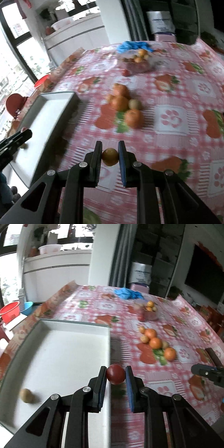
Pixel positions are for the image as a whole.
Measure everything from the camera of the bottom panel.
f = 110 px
Which one's nearer, the dark red tomato @ (115, 374) or the surface at (135, 295)? Answer: The dark red tomato @ (115, 374).
What's the z-distance of the blue glove @ (129, 293) from the camera? Roughly is fine. Spell it out. Answer: Fifty-five centimetres.
Next, the distance between the blue glove @ (129, 293) and the dark red tomato @ (115, 374). Roughly is fine. Spell it out. Answer: Fifty-three centimetres.
How far away does the surface at (66, 322) sit from the point where this was shot? Roughly is fine. Spell it out. Answer: Twenty-seven centimetres.
